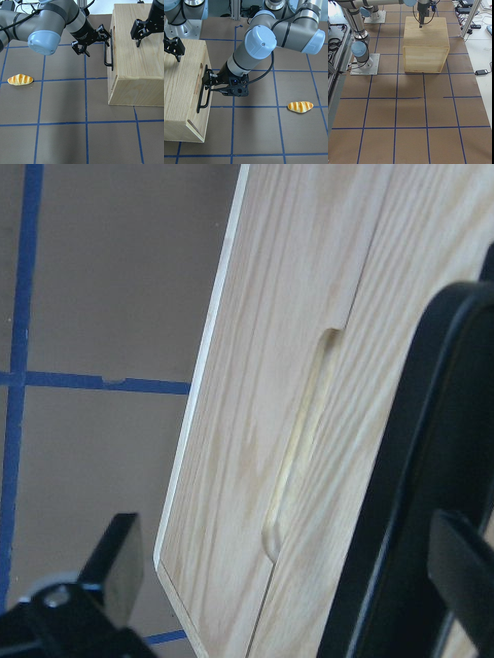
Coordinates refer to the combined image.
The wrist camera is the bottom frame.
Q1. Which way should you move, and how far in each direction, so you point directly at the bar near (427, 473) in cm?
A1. right: 4.0 cm / up: 2.4 cm

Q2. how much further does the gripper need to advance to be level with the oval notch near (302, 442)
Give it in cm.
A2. 8.2 cm

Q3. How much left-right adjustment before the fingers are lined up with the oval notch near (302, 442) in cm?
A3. right: 1.2 cm

